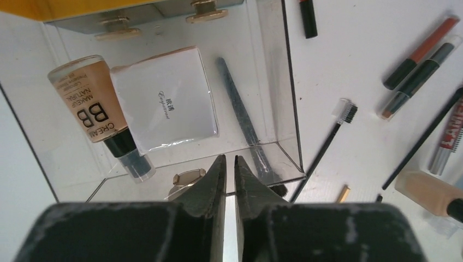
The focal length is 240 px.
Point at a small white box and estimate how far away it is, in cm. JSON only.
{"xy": [161, 85], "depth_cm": 14.6}
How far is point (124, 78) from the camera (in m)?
0.142
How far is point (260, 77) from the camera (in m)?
0.275
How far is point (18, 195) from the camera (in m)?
0.281
